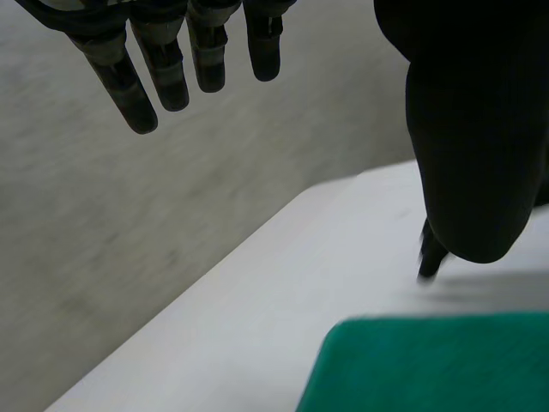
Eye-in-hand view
the point at (x=253, y=291) depth	53 cm
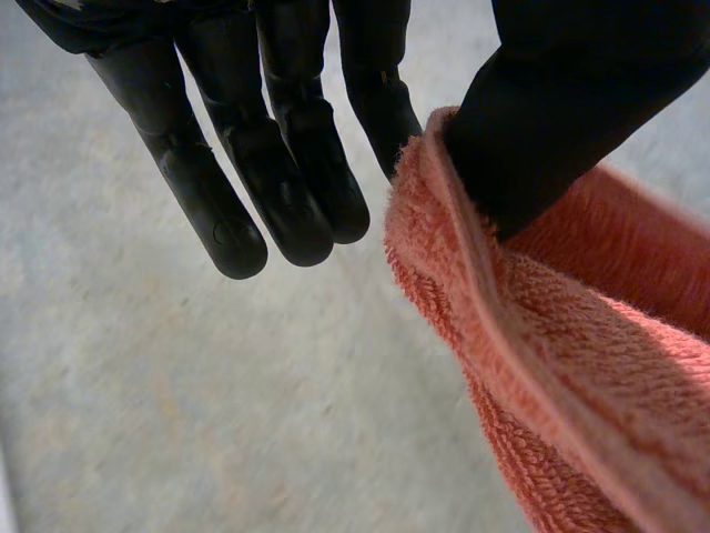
the point at (x=33, y=156) depth	78 cm
